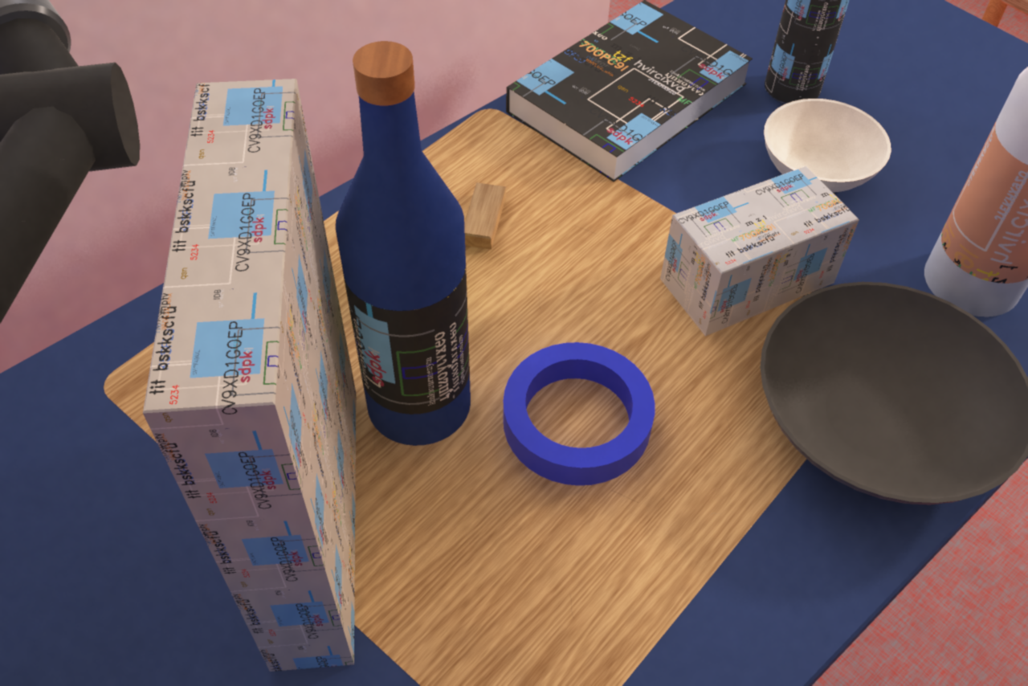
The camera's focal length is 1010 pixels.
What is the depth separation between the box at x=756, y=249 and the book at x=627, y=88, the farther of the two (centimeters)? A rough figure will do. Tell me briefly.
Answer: About 18 centimeters further away.
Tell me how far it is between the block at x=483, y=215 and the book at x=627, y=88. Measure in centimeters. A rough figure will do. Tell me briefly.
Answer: Looks like 20 centimeters.
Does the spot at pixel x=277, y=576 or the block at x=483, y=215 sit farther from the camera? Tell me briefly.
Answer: I think the block at x=483, y=215.
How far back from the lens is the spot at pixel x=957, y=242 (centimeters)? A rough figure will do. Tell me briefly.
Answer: 77 centimeters from the camera.
